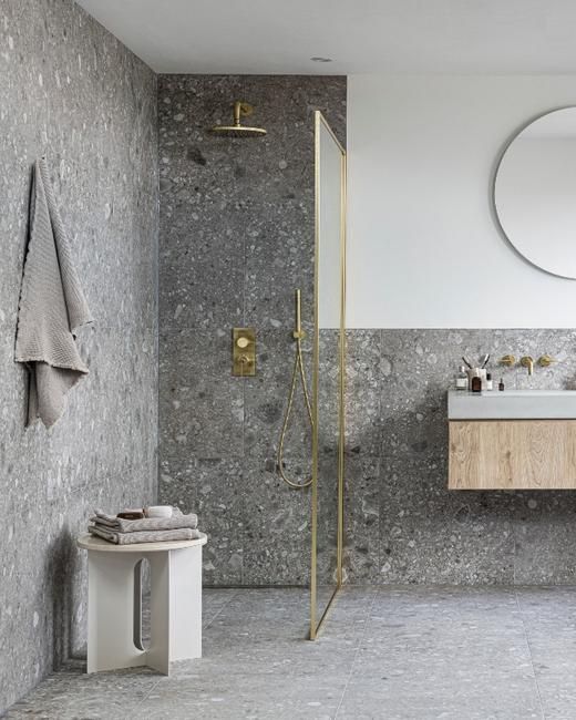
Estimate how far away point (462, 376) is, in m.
5.223
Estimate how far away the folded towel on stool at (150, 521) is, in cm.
397.3
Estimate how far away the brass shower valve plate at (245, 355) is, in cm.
530.1
